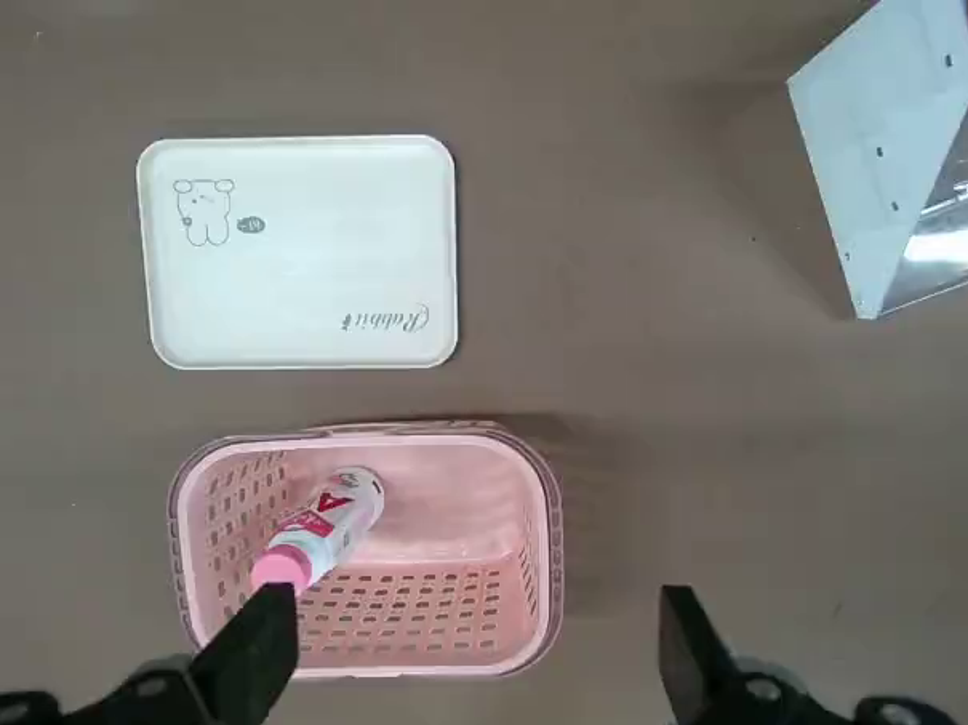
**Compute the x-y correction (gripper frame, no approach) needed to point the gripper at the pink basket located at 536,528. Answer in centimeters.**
The alignment correction needed for the pink basket located at 536,528 in gripper coordinates is 2.0 cm to the right and 9.4 cm down.

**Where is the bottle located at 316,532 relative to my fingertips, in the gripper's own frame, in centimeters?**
Using the gripper's own axes, the move from the fingertips to the bottle located at 316,532 is 15.2 cm to the left, 9.9 cm down and 31.5 cm forward.

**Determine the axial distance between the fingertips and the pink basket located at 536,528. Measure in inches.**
The forward offset of the pink basket located at 536,528 from the gripper's fingertips along the gripper's pointing direction is 12.3 in.

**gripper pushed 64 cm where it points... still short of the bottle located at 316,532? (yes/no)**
No.

